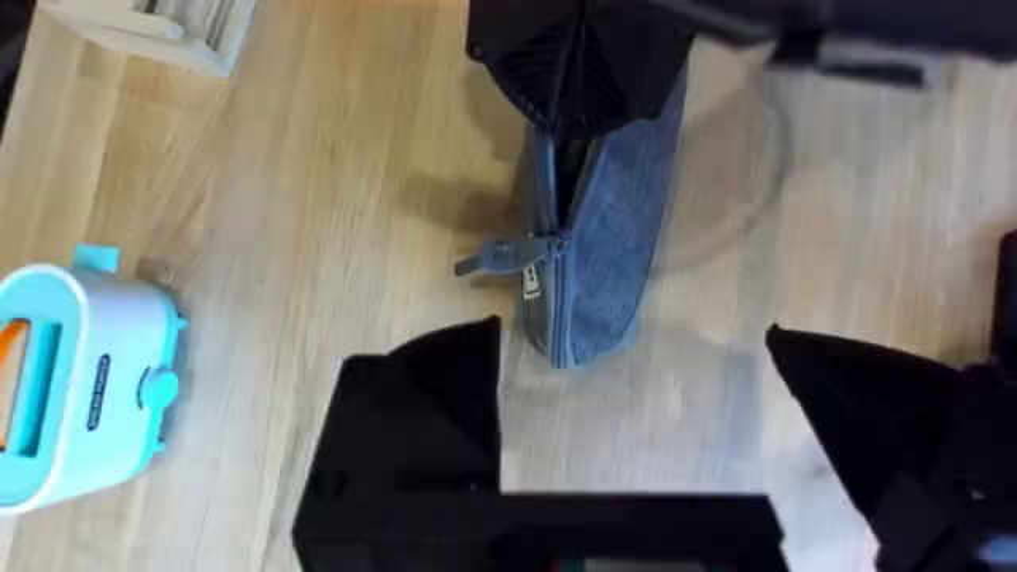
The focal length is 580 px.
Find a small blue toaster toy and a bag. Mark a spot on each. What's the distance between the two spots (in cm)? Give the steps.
Small blue toaster toy: at (80, 382), depth ≈ 31.5 cm
Bag: at (612, 239), depth ≈ 31.3 cm
Gap across the image ≈ 30.0 cm
Depth gap = 31.5 − 31.3 = 0.2 cm
Distance = √(gap across the image² + depth gap²) = √(30.0² + 0.2²) = 30.0 cm
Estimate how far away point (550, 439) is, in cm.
37.2
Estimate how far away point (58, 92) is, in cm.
44.1
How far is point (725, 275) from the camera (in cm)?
37.2
